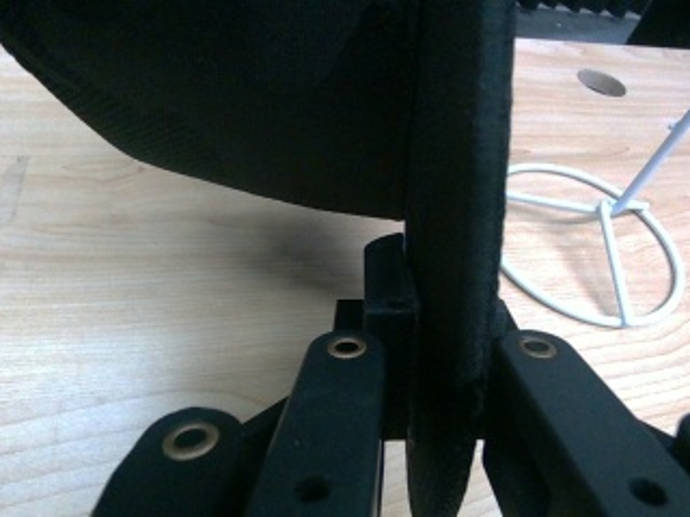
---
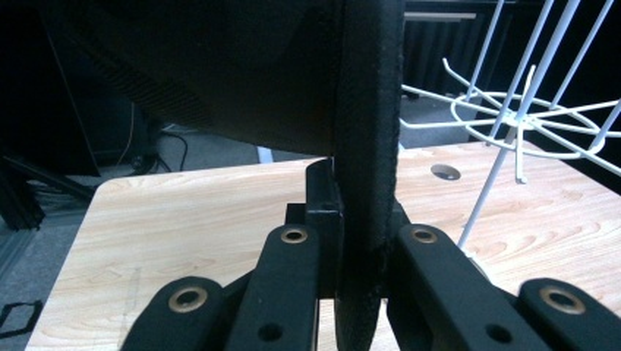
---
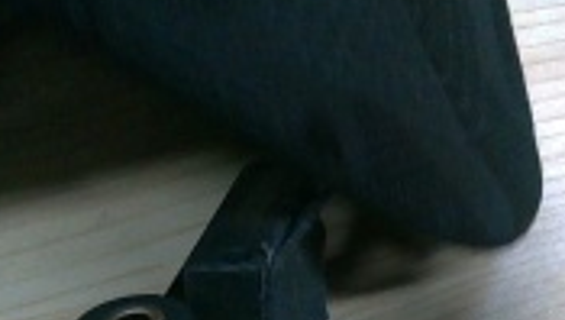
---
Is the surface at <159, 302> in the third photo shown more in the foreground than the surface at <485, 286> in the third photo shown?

Yes.

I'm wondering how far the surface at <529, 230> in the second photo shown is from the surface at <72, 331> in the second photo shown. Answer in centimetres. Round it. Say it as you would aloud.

Fifty-five centimetres.

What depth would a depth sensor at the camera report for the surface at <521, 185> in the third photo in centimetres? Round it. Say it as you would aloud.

Thirteen centimetres.

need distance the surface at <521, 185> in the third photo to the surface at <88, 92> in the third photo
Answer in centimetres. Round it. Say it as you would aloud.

Nine centimetres.

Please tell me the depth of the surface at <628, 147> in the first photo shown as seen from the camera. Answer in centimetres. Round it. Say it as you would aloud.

Thirty-seven centimetres.

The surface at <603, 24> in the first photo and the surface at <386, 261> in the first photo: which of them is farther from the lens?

The surface at <603, 24> in the first photo.

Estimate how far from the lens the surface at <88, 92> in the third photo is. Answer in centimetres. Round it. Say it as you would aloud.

Fifteen centimetres.

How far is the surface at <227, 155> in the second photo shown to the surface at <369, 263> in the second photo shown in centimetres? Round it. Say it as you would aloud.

One hundred sixty centimetres.

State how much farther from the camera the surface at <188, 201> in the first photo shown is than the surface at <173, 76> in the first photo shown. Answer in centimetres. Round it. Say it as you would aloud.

Fourteen centimetres.

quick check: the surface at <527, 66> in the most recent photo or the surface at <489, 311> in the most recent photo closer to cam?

The surface at <489, 311> in the most recent photo.

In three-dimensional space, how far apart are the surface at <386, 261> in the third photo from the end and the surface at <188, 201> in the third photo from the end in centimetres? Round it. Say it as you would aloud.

Nineteen centimetres.

